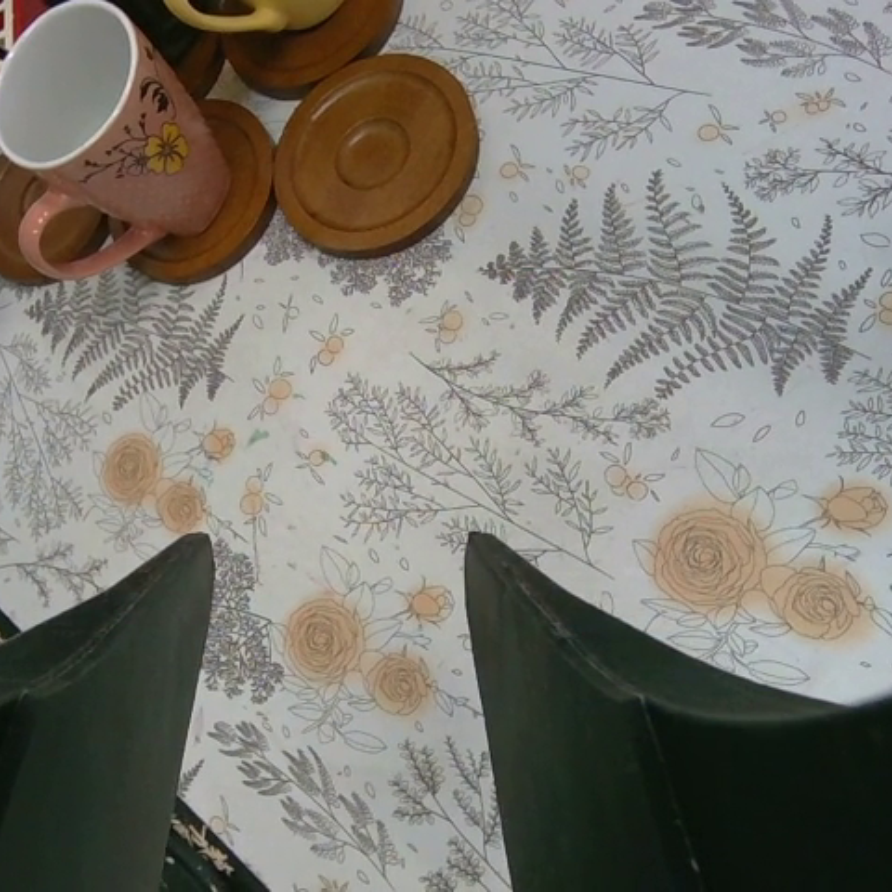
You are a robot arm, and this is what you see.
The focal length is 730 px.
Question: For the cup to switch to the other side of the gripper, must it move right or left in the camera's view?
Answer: Right.

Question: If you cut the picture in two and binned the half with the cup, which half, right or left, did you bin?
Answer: Left.

